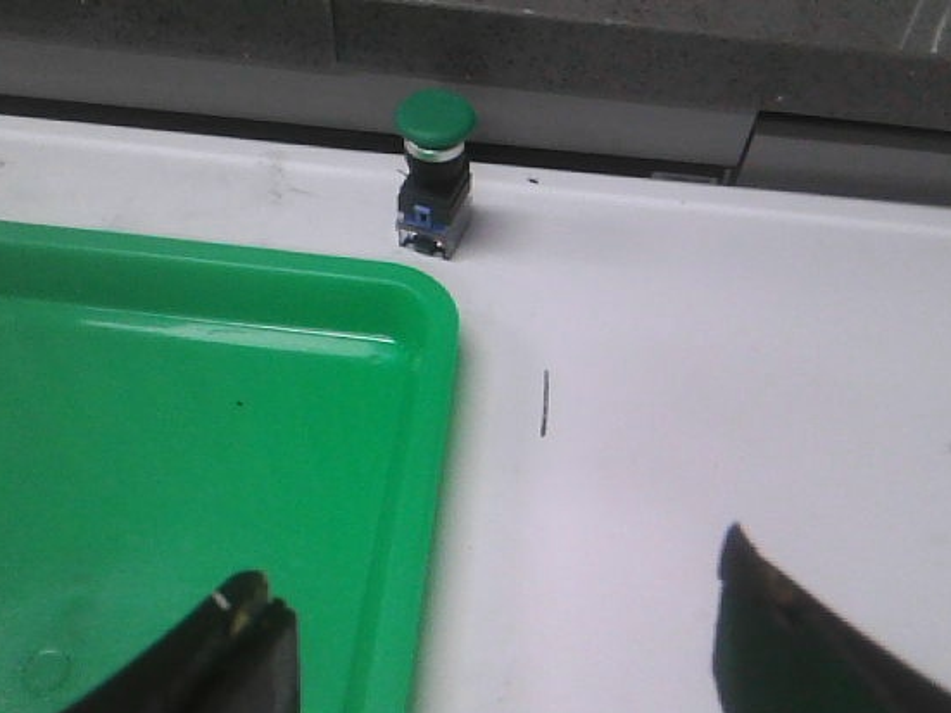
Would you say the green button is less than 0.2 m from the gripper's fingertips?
no
